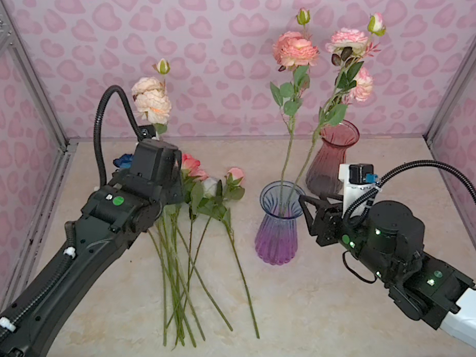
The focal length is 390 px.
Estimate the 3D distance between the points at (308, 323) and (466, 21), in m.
0.837
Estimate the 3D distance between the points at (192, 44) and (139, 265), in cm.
58.9
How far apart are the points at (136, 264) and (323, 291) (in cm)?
46.0
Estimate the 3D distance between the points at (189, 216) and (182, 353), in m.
0.343
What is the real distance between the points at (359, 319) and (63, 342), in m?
0.658
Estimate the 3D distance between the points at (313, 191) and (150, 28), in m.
0.613
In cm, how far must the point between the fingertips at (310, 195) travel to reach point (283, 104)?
18.8
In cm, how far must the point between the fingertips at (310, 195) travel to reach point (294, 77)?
23.4
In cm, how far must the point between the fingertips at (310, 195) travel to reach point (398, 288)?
23.7
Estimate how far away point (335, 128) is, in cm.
99.7
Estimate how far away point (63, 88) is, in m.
1.119
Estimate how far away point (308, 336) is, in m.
0.851
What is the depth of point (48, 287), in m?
0.446
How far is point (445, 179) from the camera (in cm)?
118.0
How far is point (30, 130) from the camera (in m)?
1.112
